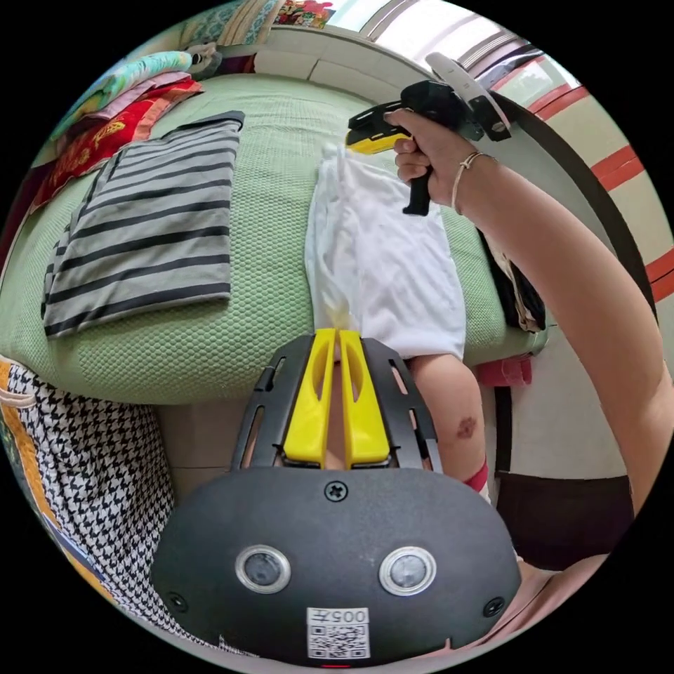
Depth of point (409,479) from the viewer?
By my estimate, point (409,479) is 0.049 m from the camera.
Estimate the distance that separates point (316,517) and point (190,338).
The segment joining point (316,517) and point (190,338) has a length of 0.241 m.
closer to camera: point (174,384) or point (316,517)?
Of point (174,384) and point (316,517), the camera is closer to point (316,517).
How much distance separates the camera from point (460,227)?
In this image, the depth of point (460,227) is roughly 0.474 m.
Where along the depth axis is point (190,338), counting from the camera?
In this image, the depth of point (190,338) is roughly 0.199 m.
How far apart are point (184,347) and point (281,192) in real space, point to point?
The distance from point (184,347) to point (281,192) is 0.278 m.
